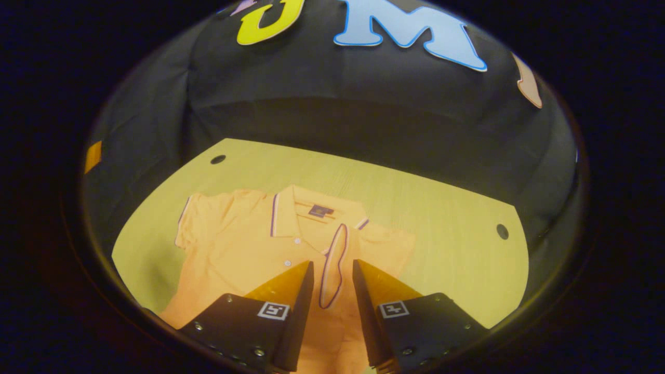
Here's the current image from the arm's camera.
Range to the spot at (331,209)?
Approx. 29.6 centimeters

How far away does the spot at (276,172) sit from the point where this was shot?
Approx. 38.4 centimeters

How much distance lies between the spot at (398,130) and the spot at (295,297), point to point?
Approx. 41.1 centimeters

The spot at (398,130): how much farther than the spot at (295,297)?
Approx. 27.6 centimeters

